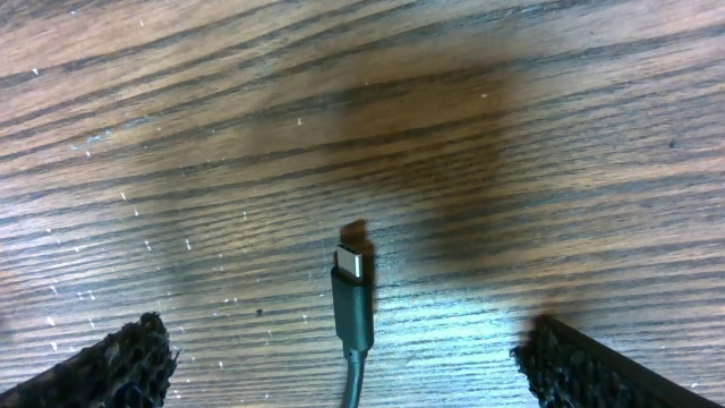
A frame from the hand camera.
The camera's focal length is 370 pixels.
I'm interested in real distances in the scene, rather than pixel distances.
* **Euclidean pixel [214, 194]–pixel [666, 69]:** 10.3 centimeters
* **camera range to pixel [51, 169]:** 10.0 centimeters
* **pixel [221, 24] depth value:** 8.0 centimeters
